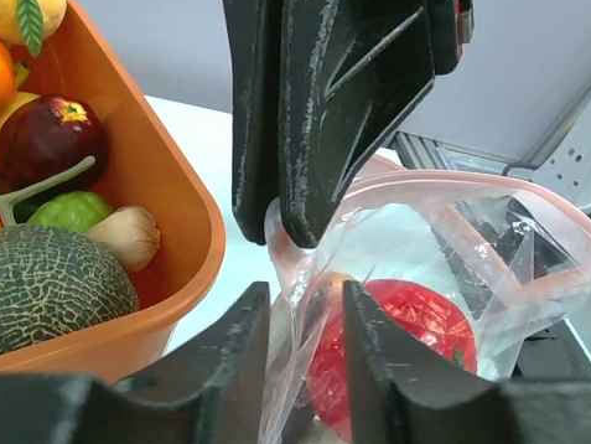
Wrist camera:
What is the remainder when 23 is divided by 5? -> The remainder is 3.
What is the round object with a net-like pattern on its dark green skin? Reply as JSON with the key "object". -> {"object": "melon"}
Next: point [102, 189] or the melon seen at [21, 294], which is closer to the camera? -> the melon seen at [21, 294]
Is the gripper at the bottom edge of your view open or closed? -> Slightly open
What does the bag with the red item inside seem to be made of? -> It seems to be made of thin, clear plastic.
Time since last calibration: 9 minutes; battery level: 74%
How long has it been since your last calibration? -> 9 minutes
